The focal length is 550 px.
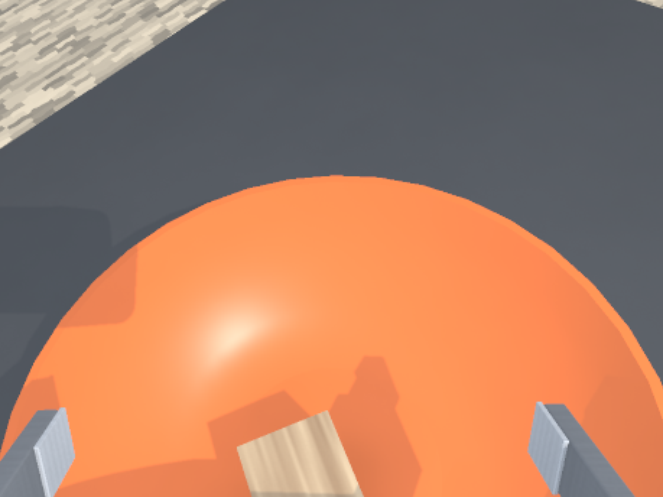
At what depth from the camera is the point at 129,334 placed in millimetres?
187

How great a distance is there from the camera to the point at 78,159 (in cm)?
29.0

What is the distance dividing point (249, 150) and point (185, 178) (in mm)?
36

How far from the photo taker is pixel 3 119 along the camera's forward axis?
1.40 m

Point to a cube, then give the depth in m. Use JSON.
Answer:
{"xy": [302, 486], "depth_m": 0.154}

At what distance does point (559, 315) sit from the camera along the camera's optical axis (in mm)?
175

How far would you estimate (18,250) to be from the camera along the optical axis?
25.6 centimetres

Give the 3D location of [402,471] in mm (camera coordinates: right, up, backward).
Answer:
(24, -76, -183)

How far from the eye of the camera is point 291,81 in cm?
31.5

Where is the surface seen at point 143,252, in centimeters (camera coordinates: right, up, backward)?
(-6.5, -0.1, -18.6)

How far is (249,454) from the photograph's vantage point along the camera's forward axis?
0.16 m

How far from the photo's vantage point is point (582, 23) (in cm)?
32.5

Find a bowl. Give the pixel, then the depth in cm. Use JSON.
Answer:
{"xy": [402, 389], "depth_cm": 20.0}
